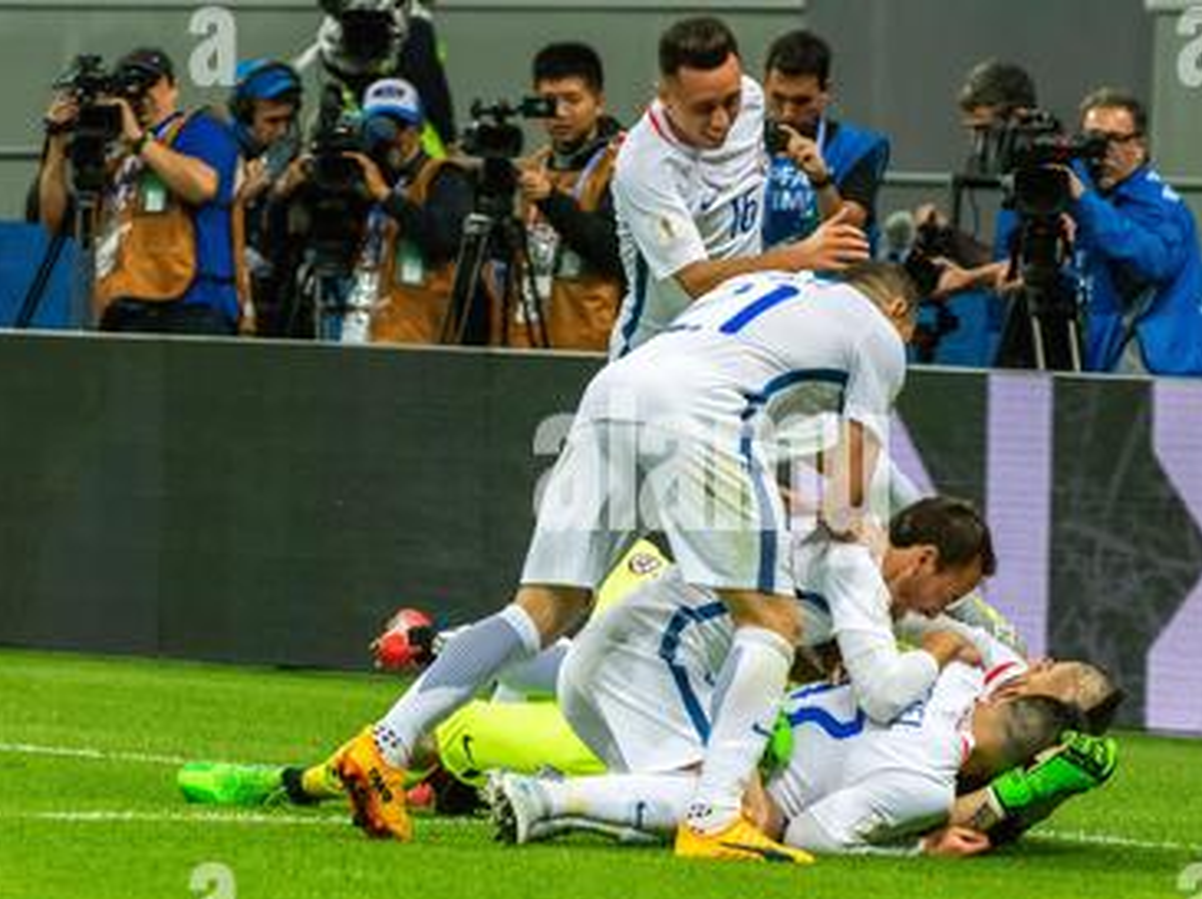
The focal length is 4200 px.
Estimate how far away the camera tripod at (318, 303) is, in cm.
1832.8
